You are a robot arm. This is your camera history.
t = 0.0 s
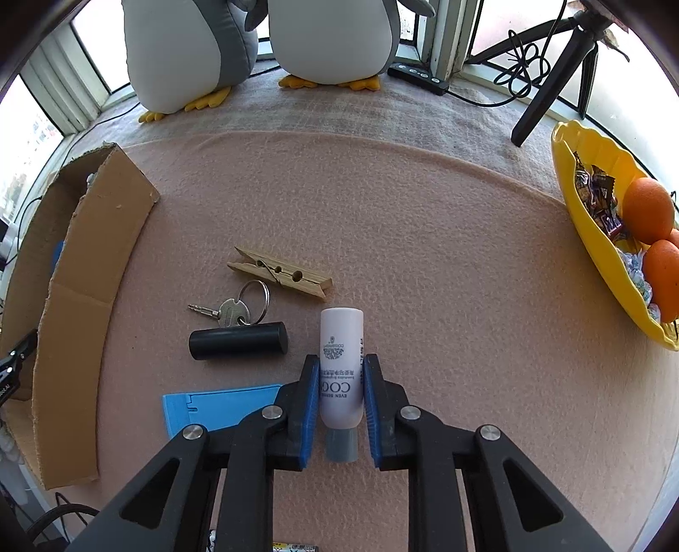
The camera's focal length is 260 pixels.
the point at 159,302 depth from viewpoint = 14 centimeters
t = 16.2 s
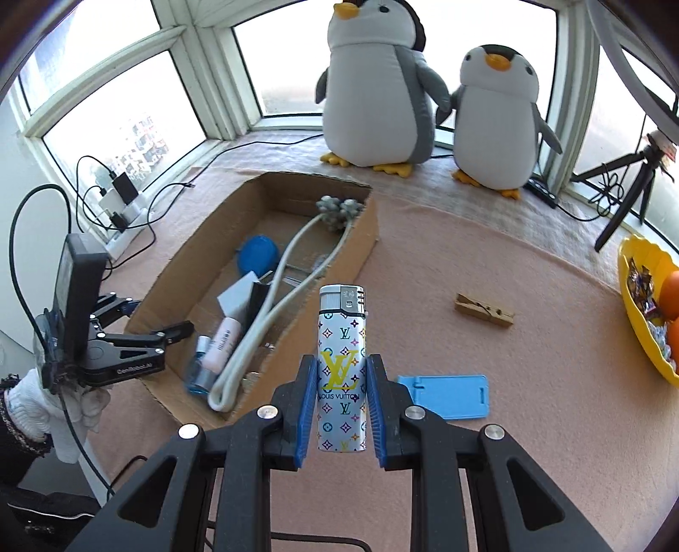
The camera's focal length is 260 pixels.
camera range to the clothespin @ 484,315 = 21 centimeters
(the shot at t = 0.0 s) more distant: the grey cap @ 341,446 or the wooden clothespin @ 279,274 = The wooden clothespin
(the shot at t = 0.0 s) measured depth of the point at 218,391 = 12 centimeters
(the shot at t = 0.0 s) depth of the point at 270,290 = 14 centimeters
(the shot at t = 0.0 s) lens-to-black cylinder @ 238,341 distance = 12 centimeters
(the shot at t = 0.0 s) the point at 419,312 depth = 13 centimeters
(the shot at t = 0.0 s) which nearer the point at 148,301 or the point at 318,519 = The point at 318,519
